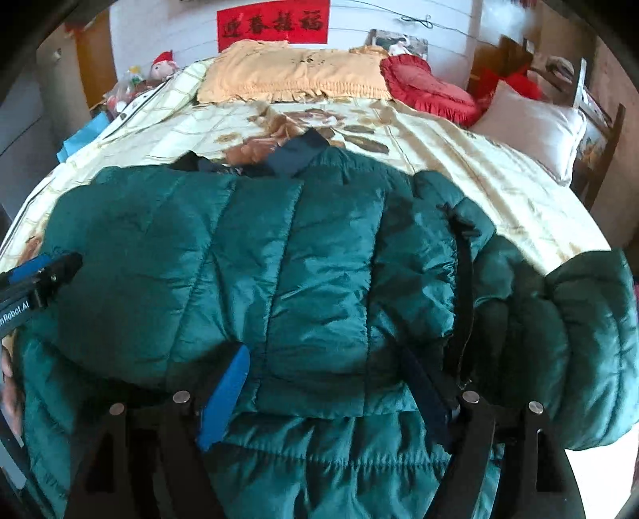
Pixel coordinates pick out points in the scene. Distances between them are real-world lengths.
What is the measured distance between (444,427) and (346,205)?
4.56 inches

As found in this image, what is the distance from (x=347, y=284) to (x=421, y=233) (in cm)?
5.0

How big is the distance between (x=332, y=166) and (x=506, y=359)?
18.3cm

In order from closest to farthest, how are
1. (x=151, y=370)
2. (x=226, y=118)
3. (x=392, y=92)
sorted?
(x=151, y=370) → (x=226, y=118) → (x=392, y=92)

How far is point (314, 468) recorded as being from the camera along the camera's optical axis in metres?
0.085

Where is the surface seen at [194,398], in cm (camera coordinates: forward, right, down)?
(6.8, -4.3, 3.9)

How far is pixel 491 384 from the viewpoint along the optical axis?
0.324ft

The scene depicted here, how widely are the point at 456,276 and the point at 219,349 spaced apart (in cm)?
12.4

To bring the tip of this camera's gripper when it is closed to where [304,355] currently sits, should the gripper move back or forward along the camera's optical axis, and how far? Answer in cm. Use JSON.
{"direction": "back", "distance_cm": 2.5}

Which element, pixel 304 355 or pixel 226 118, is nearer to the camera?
pixel 304 355

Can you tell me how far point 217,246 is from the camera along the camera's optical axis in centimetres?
12.0

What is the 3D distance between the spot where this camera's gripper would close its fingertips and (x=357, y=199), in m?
0.085

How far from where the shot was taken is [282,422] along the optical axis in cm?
9.8

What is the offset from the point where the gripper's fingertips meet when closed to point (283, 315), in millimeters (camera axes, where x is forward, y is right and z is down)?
(-20, -18, -21)

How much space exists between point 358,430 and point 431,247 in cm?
9.8

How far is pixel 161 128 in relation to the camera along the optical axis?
0.400m

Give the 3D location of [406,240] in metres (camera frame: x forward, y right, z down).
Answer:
(0.122, 0.044, -0.021)

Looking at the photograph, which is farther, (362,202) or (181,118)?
(181,118)

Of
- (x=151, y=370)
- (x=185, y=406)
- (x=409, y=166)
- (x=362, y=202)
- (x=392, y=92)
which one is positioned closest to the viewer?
(x=185, y=406)

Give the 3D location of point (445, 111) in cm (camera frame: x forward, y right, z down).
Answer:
(59.3, 40.5, -55.7)

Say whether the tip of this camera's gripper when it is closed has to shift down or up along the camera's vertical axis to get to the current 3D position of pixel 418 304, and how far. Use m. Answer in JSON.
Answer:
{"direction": "up", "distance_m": 0.025}

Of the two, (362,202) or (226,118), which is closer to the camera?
(362,202)

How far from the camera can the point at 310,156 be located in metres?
0.191

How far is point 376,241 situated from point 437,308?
1.82 inches

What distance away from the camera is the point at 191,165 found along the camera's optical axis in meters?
0.211

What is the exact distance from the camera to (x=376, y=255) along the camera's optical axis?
12.2 centimetres

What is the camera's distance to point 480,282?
5.09 inches
